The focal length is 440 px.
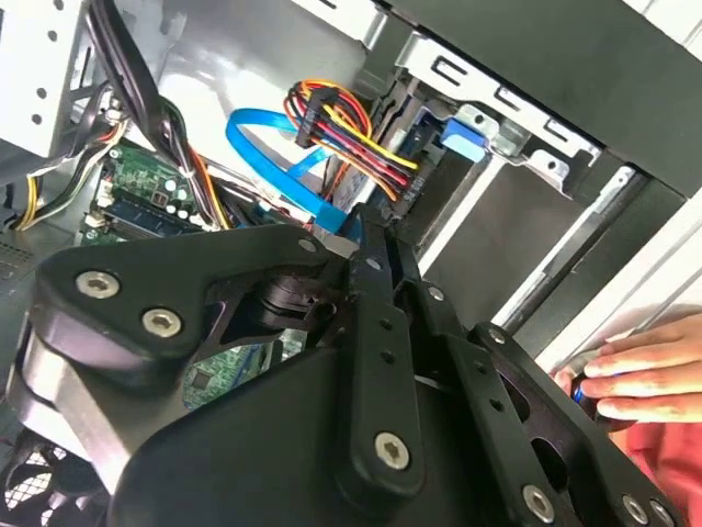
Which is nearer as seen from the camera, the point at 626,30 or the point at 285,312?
the point at 285,312

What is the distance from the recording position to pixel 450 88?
0.147 meters

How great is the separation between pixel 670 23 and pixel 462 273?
0.225 m

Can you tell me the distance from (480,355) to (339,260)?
0.144 feet

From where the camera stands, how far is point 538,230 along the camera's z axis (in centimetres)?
21.7

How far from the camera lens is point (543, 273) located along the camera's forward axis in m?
0.184

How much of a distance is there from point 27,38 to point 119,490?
157 mm

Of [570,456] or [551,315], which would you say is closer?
[570,456]

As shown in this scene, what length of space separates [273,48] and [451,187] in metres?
0.184

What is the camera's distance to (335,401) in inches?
2.95

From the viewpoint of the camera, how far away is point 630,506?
77 millimetres

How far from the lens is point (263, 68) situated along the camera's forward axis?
0.298m

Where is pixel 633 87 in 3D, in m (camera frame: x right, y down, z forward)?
(0.095, -0.058, 0.143)

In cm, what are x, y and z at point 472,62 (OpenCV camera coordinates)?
(4.0, -6.5, 14.2)

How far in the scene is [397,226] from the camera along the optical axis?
155 mm

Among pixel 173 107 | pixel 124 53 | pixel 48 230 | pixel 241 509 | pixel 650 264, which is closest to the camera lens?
pixel 241 509

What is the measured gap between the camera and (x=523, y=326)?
189mm

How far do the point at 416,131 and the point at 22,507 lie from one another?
1.208 ft

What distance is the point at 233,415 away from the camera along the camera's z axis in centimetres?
6.4

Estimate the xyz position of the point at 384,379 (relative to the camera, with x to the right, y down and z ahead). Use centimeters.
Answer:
(0.6, 2.0, 7.5)

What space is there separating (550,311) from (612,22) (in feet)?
0.356

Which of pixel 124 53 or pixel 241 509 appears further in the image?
pixel 124 53

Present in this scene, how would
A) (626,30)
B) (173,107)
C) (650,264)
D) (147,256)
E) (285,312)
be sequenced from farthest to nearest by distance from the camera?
(650,264)
(173,107)
(626,30)
(285,312)
(147,256)
